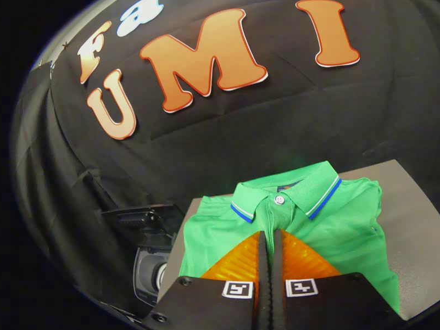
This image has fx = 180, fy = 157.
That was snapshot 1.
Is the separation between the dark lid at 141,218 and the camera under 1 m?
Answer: Yes
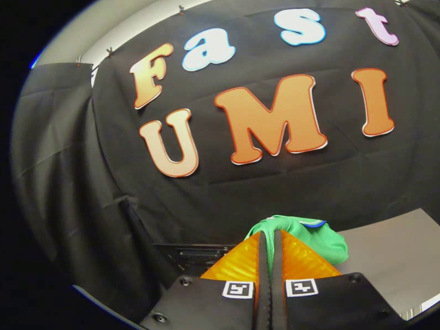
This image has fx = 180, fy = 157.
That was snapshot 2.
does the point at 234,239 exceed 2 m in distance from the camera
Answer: No
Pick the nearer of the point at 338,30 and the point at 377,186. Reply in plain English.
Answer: The point at 338,30 and the point at 377,186 differ in depth, and the closer of them is the point at 338,30.
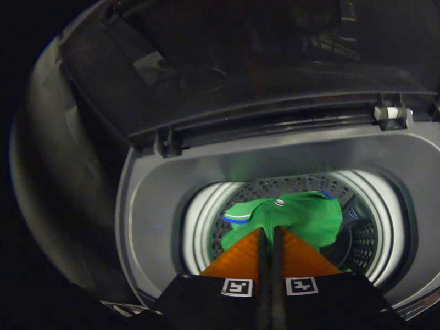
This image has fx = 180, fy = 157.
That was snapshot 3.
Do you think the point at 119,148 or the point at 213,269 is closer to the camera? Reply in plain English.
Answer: Of the two, the point at 119,148 and the point at 213,269, the one nearest the camera is the point at 213,269.
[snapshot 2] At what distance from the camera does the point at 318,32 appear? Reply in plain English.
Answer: The point at 318,32 sits 0.415 m from the camera.
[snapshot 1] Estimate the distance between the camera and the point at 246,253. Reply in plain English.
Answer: Relative to the camera, the point at 246,253 sits at a depth of 0.105 m.
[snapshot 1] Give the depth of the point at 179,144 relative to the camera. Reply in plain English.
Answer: The point at 179,144 is at a depth of 0.687 m.
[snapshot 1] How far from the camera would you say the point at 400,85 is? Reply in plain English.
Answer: The point at 400,85 appears at a camera distance of 0.318 m.
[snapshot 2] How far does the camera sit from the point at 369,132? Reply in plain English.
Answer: Measured from the camera, the point at 369,132 is 0.481 m away.
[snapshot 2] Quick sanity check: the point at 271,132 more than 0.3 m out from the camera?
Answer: Yes
